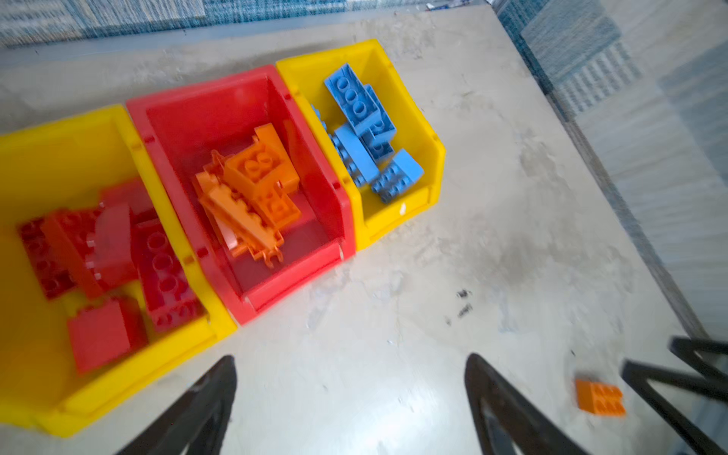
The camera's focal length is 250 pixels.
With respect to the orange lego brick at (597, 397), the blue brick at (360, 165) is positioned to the left in the frame.
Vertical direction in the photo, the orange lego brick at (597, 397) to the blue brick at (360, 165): up.
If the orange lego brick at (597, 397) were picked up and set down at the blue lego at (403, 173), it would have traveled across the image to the left.
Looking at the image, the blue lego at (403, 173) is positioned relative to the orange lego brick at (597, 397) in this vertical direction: up.
